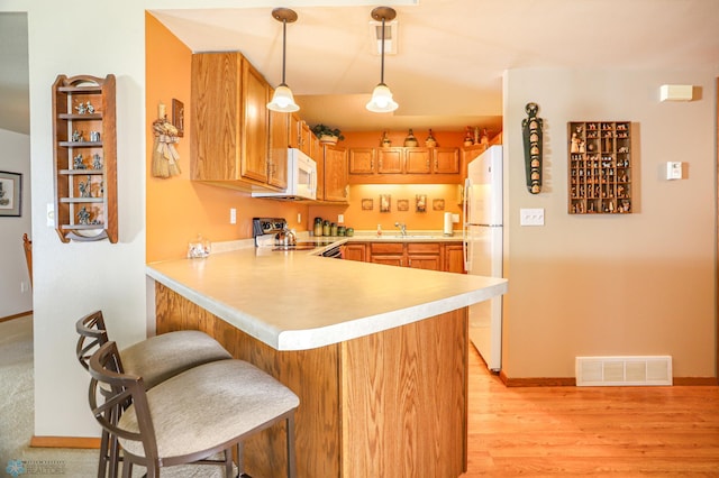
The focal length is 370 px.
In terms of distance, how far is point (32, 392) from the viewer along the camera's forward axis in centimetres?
244

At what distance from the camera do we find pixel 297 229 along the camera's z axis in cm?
473

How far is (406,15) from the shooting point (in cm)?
185

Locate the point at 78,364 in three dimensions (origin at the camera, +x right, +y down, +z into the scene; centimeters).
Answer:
(-142, 63, 188)

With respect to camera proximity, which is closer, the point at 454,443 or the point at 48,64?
the point at 454,443

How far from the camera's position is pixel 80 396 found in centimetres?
188

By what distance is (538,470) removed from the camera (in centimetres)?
169

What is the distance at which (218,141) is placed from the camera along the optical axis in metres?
2.19

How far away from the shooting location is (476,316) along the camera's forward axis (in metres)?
3.09

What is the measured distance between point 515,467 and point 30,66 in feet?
9.87

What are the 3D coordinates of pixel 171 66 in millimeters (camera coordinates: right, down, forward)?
(-1023, -937, 2025)

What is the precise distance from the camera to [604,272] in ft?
8.57

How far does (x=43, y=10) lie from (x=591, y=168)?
3.28 m

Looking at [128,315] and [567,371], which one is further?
[567,371]

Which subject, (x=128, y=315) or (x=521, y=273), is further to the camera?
(x=521, y=273)

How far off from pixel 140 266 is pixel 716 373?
12.3 feet

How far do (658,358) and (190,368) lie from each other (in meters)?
3.00

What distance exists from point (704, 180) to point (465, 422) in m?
2.53

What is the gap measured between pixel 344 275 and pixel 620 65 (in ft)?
8.07

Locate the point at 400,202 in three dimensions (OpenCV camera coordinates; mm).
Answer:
(575, -512, 5223)

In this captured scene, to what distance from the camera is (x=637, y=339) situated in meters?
2.62

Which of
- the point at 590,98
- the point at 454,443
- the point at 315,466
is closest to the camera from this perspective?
the point at 315,466

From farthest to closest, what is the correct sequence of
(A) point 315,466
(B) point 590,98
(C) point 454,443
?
(B) point 590,98
(C) point 454,443
(A) point 315,466
